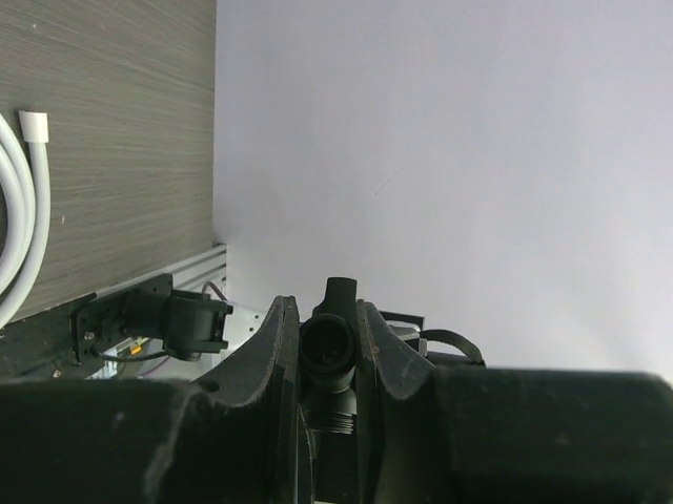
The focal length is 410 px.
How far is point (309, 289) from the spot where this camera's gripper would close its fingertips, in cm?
69.4

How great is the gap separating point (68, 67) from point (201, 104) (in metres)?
0.288

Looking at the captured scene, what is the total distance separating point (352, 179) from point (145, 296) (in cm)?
41.5

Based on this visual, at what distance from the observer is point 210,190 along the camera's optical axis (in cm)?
78.5

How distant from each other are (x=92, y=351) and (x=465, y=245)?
61.6 centimetres

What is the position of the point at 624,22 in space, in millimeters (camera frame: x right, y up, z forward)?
(459, 372, 655)

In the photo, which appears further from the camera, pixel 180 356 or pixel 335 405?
pixel 180 356

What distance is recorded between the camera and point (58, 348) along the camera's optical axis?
46.6 centimetres

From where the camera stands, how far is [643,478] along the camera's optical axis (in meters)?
0.029

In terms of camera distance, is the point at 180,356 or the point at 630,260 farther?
the point at 630,260

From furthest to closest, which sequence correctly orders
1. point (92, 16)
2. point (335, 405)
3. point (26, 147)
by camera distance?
point (92, 16), point (26, 147), point (335, 405)

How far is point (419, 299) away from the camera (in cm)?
80.2

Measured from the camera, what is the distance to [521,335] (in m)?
0.779

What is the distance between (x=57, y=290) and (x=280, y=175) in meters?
0.445

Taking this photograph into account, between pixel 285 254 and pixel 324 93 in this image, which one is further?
pixel 285 254

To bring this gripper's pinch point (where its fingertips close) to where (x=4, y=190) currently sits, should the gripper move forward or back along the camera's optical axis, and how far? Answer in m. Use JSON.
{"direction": "forward", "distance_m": 0.229}

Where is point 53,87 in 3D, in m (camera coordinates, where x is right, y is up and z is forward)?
(-0.295, 0.173, 0.423)

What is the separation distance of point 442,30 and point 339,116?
227 mm

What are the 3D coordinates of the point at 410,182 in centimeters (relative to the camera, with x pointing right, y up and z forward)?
(13.5, 13.3, 76.2)

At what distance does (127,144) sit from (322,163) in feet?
1.141

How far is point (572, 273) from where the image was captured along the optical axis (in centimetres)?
74.2

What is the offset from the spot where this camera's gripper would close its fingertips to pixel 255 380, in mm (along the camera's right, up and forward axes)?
(-12, -5, -75)

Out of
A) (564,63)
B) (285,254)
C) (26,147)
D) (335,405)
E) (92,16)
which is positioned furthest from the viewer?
(285,254)

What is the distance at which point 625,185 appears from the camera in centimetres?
69.9

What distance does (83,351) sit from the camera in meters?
0.497

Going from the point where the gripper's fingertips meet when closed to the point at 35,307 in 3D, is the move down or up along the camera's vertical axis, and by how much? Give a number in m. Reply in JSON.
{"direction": "down", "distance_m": 0.038}

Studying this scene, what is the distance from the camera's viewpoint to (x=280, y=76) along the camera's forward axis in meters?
0.768
